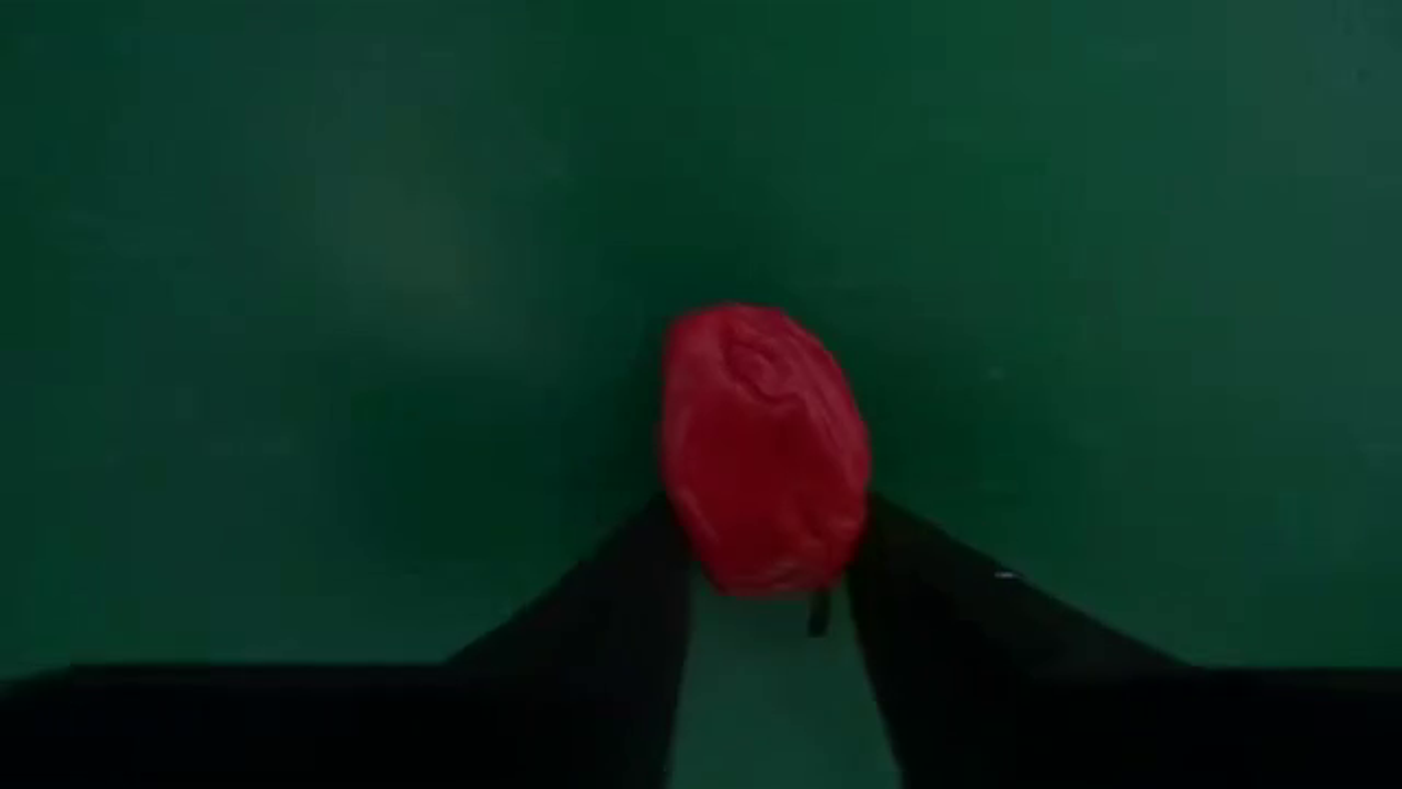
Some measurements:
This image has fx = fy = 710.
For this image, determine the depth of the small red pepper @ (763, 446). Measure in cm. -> About 9.2 cm
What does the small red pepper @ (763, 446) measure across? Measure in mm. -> About 27 mm
